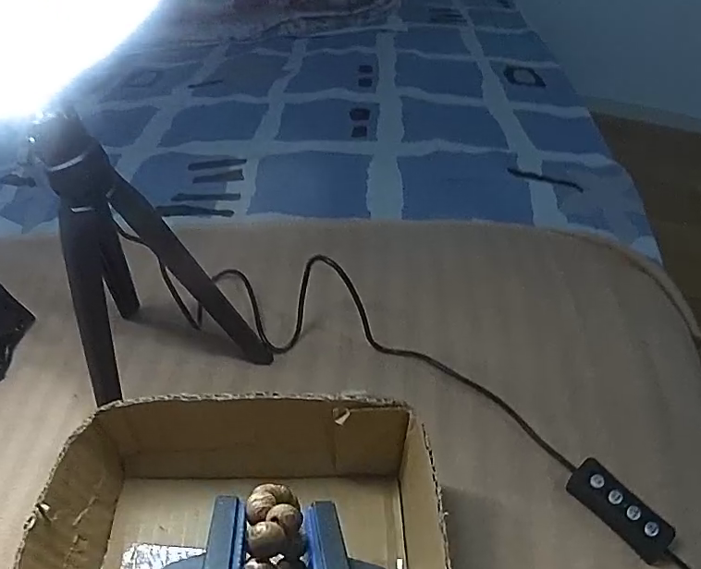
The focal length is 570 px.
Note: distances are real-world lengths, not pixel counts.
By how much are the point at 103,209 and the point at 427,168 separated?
37.5cm

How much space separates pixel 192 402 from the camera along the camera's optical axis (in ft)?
0.86

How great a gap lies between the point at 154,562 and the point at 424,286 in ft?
0.87

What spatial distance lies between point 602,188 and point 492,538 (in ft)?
1.34

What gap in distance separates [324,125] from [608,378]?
0.45 m

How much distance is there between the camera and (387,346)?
0.38 meters

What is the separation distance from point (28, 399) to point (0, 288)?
87 millimetres

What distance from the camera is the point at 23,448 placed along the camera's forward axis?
1.029 feet

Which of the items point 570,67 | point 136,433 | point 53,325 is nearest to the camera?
point 136,433

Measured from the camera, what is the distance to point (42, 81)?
0.21 meters

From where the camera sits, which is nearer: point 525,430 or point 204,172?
point 525,430

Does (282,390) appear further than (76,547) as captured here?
Yes

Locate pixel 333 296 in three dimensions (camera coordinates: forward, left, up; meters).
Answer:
(0.413, 0.012, -0.009)

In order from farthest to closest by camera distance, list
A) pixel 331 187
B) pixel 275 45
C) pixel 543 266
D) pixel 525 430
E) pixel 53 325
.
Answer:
pixel 275 45
pixel 331 187
pixel 543 266
pixel 53 325
pixel 525 430

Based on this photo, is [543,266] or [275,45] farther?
[275,45]

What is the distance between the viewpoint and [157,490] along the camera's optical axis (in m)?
0.28

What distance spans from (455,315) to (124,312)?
24.3cm

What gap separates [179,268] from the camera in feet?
1.02

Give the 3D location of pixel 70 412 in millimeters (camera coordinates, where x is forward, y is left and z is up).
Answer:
(337, 185, -82)

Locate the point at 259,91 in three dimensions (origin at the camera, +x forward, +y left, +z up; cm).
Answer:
(75.8, 11.9, 27.2)

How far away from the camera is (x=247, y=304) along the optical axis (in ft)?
1.34

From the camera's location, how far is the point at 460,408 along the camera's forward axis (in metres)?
0.34

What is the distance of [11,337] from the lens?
0.38 meters
